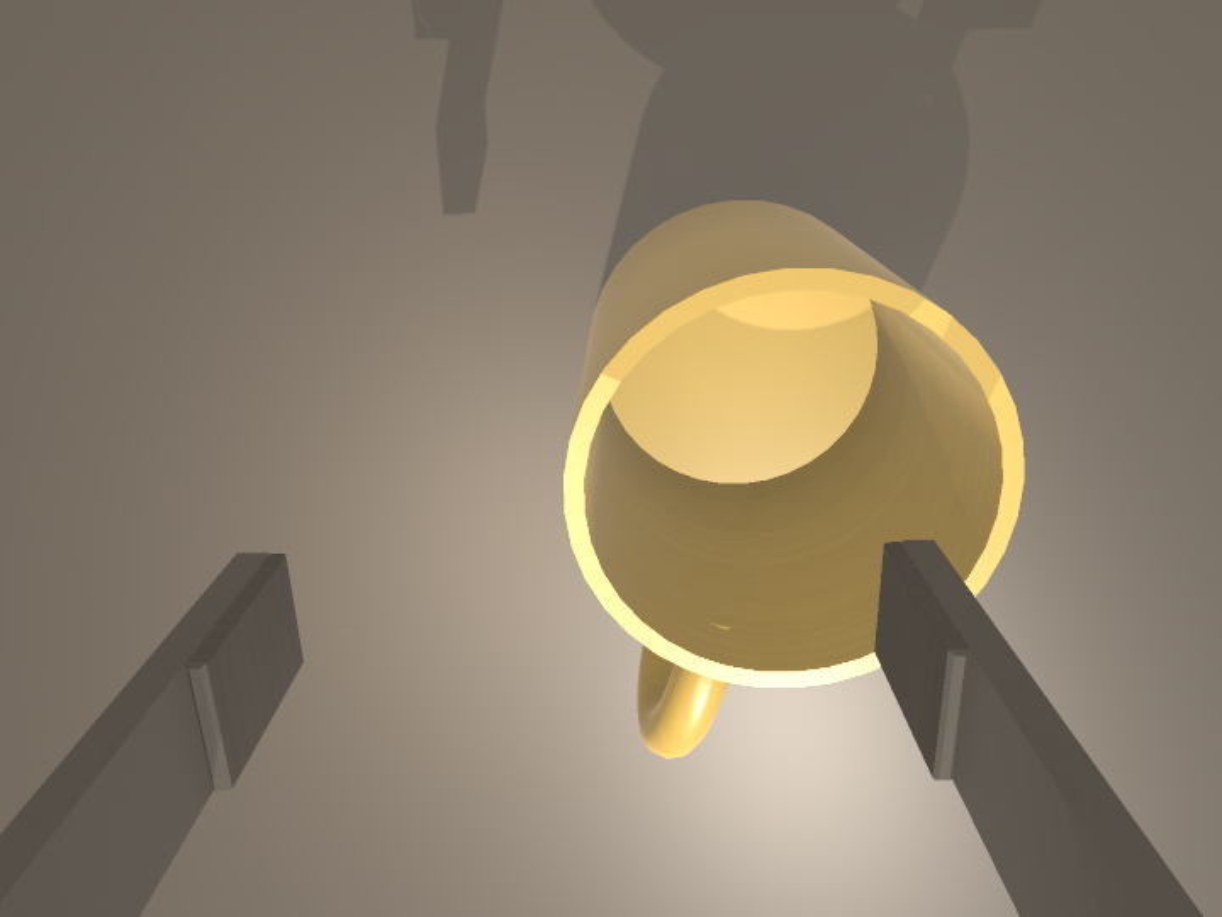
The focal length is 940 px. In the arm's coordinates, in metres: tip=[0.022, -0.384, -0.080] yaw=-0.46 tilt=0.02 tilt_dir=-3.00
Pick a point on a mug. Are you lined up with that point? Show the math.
Mug: pixel (773, 455)
Spot straight below the gripper: (591, 546)
Offset right in the picture ≈ 0.038 m
Offset up in the picture ≈ -0.016 m, after correcting for the viewing angle (in raw pixels, the point is above the landing spot)
Picture right, in the arm's axes = (cos(yaw), sin(yaw)) = (cos(-0.46), sin(-0.46)) = (0.896, -0.444)
Picture up, in the arm's axes = (-sin(yaw), cos(yaw)) = (0.444, 0.896)
Move = offset right × picture right + offset up × picture up = 0.038 × (0.896, -0.444) + (-0.016) × (0.444, 0.896) = (0.027, -0.031) m
Goal = tip + move = (0.022, -0.384) + (0.027, -0.031) = (0.049, -0.415) m
Distance to move = √(0.027² + (-0.031)²) = 0.041 m
Lined up (within 0.02 m)? 0.041 ≥ 0.02, so no
